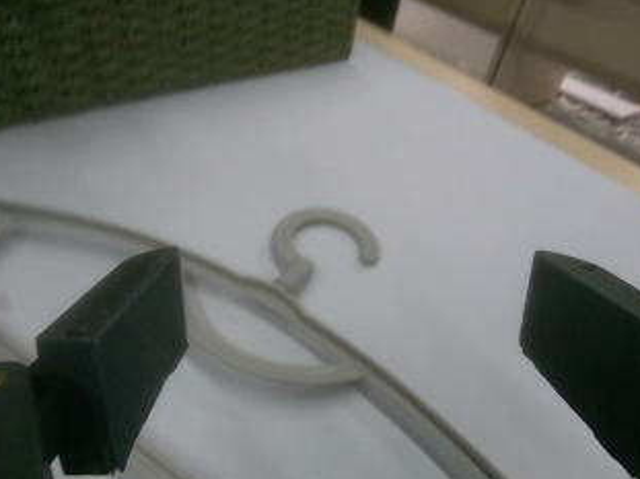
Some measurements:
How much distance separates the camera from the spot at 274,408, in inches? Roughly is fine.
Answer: 8 in
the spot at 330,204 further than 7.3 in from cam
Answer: Yes
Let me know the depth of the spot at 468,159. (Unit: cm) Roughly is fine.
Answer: 37 cm
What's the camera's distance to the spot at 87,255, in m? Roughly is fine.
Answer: 0.25 m
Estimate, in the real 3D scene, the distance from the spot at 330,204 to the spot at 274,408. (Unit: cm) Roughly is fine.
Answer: 15 cm
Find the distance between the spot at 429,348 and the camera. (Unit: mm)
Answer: 231 mm
